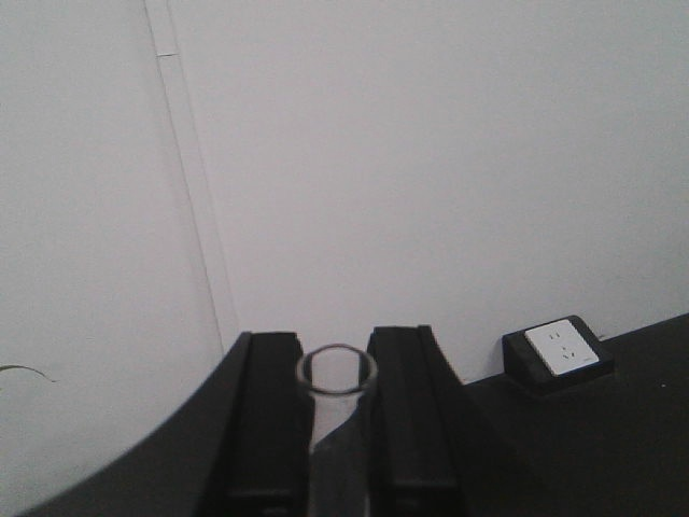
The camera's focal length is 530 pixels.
How far off is the surface at (59,38) from the surface at (326,176)?
A) 18.6 centimetres
B) 68.6 centimetres
C) 35.7 centimetres
D) 132.1 centimetres
C) 35.7 centimetres
From where this photo was taken, how far away is the surface at (640,95)?
A) 47.5 centimetres
B) 308.0 centimetres
C) 88.5 centimetres
D) 165.2 centimetres
C) 88.5 centimetres
How far does the camera sit from the surface at (370,70)?
A) 72.7 centimetres
B) 102.4 centimetres
C) 203.2 centimetres
D) 144.3 centimetres
A) 72.7 centimetres
In terms of distance to the camera, which is greater: the surface at (614,61) or the surface at (59,38)?
A) the surface at (614,61)
B) the surface at (59,38)
A) the surface at (614,61)
What is the depth value of the surface at (326,176)?
A) 73.6 centimetres
B) 126.7 centimetres
C) 42.8 centimetres
D) 24.9 centimetres
A) 73.6 centimetres
Please give distance of the surface at (370,70) from the surface at (124,148).
A) 19.8 centimetres
B) 33.8 centimetres
B) 33.8 centimetres
